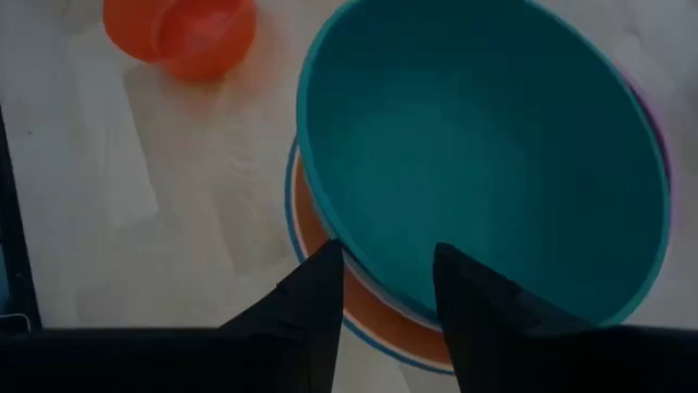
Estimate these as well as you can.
Compare pixel (x=155, y=239) with pixel (x=67, y=29): which one is closer to the camera?

pixel (x=155, y=239)

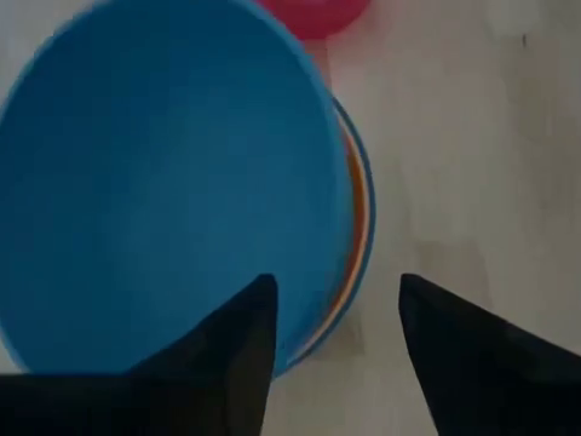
Compare pixel (x=454, y=196) with pixel (x=159, y=124): which one is closer to the camera?

pixel (x=159, y=124)

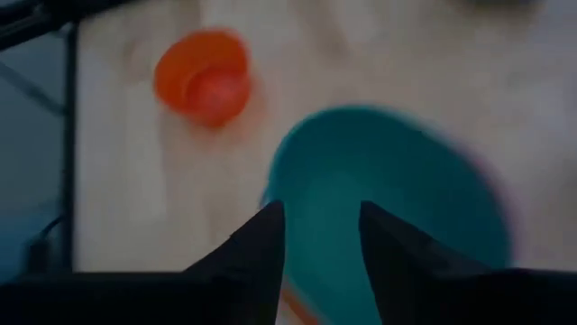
Compare pixel (x=137, y=248) with pixel (x=488, y=204): which one is closer to the camera?

pixel (x=488, y=204)

